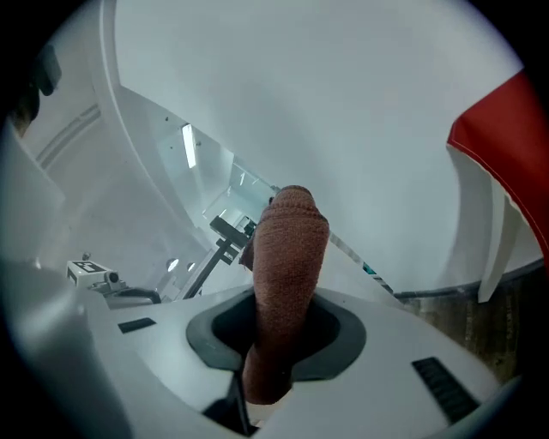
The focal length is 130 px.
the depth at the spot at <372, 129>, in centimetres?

It's roughly 16.1 centimetres from the lens.

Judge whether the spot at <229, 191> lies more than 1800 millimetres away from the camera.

yes

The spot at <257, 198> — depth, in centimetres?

It's about 397.9 centimetres away.

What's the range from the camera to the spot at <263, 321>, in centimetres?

Approximately 6.9 centimetres.

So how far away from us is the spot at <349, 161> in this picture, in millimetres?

Depth: 226 millimetres.

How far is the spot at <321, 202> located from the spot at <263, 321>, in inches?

Approximately 12.8 inches.

